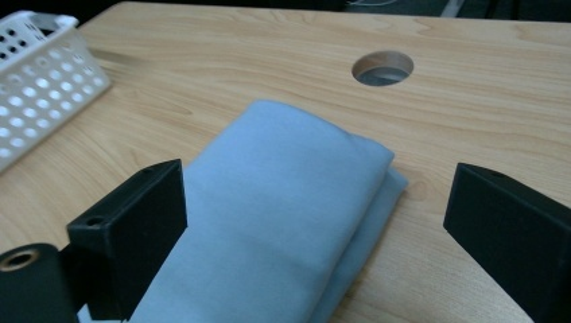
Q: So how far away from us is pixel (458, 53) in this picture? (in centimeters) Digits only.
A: 23.6
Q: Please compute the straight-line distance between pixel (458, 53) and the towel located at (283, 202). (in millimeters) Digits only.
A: 202
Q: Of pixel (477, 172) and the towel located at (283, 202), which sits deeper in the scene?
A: towel located at (283, 202)
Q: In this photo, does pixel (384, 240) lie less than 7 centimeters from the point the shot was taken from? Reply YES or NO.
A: NO.
